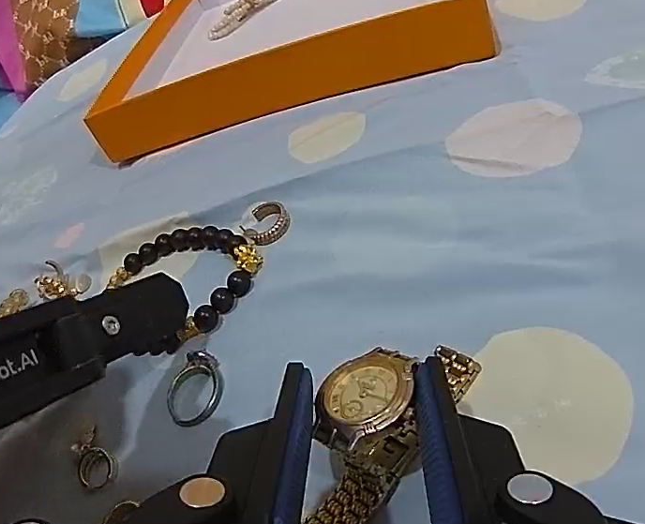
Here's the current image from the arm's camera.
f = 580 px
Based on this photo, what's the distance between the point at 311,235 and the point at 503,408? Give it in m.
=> Estimated: 0.095 m.
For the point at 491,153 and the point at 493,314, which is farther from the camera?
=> I'd go with the point at 491,153.
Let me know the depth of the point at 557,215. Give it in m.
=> The depth is 0.166 m.
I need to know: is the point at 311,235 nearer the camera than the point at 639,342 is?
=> no
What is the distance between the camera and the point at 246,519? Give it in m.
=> I'd estimate 0.078 m.
